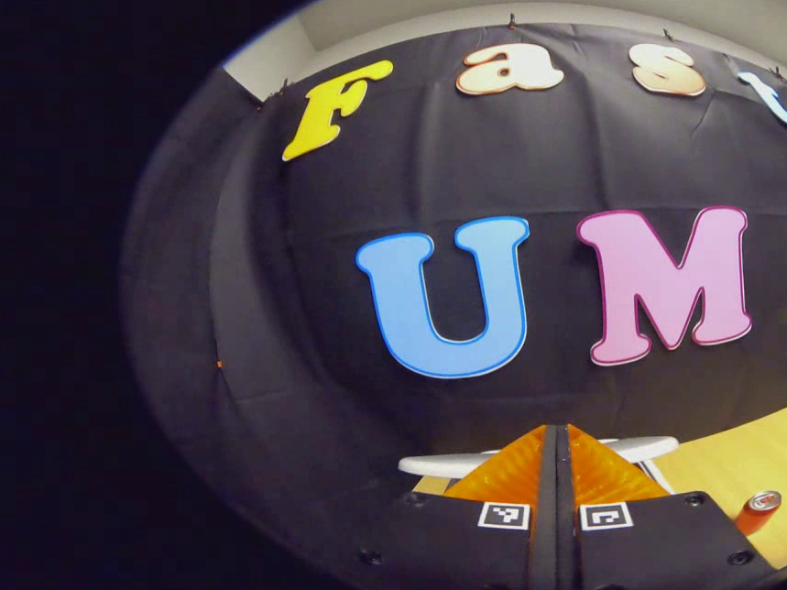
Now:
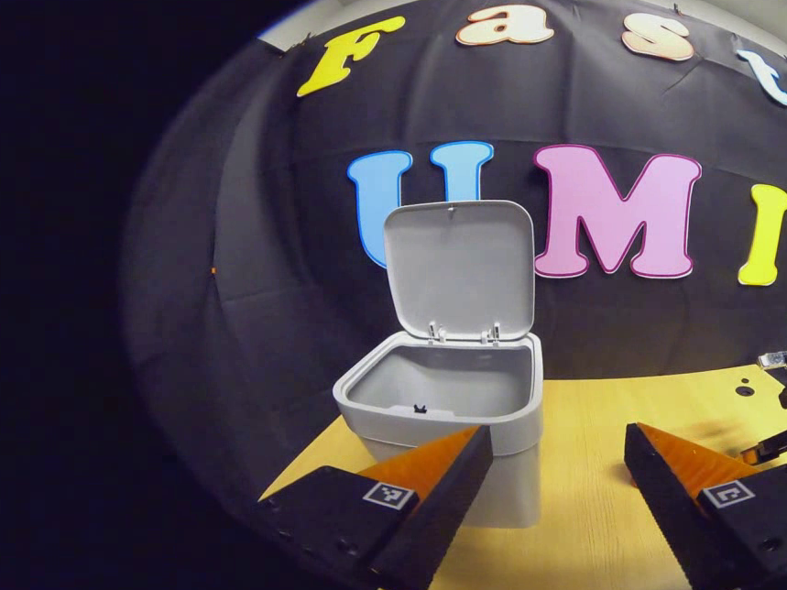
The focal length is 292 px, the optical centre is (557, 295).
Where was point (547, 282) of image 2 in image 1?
[608, 369]
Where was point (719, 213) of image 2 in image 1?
[760, 256]
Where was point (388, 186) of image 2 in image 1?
[408, 279]
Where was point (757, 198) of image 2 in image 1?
out of view
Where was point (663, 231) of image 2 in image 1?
[721, 293]
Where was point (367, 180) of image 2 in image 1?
[382, 272]
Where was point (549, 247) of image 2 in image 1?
[607, 333]
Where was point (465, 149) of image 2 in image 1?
[496, 228]
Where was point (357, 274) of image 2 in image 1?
[385, 377]
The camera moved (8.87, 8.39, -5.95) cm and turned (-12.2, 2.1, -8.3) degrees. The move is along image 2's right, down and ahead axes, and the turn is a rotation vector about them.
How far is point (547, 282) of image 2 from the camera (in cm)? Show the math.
Same point in image 1: (608, 369)
Lens distortion: too large to triangulate
Depth: about 63.3 cm
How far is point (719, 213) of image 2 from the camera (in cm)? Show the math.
Same point in image 1: (760, 256)
Lens distortion: too large to triangulate
Depth: about 57.8 cm
